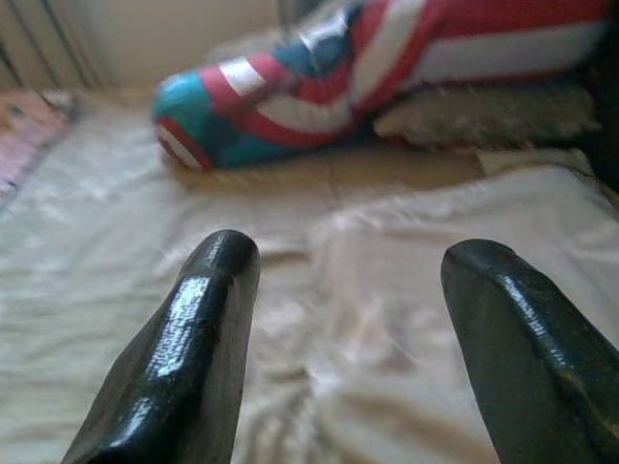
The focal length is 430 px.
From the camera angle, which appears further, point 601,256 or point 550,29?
point 550,29

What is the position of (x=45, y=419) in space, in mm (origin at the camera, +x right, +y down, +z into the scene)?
(-290, 206, 465)

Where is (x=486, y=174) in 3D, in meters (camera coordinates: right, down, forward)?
(0.324, -0.104, 0.760)

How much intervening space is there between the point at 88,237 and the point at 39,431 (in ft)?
1.177

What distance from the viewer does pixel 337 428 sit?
0.341 meters

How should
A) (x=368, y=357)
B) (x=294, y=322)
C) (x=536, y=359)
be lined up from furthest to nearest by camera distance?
(x=294, y=322)
(x=368, y=357)
(x=536, y=359)

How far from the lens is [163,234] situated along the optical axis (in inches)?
28.79

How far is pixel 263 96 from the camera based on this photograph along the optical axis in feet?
2.642

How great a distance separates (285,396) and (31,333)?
363 mm

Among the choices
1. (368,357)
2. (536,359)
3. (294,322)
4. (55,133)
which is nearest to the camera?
(536,359)

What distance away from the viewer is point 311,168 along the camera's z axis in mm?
860

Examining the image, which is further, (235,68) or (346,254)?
(235,68)

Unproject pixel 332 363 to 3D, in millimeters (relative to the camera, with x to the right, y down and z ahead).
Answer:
(22, 131, 416)

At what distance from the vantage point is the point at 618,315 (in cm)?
37.6

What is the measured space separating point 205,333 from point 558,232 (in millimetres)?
509

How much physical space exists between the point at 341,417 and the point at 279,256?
0.343m

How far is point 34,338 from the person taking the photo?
559mm

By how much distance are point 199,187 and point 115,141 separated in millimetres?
332

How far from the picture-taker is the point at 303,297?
0.591 metres

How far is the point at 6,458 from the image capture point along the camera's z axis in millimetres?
433

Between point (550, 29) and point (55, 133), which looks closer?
point (550, 29)

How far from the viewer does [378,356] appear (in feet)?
1.248

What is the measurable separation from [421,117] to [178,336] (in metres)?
0.789
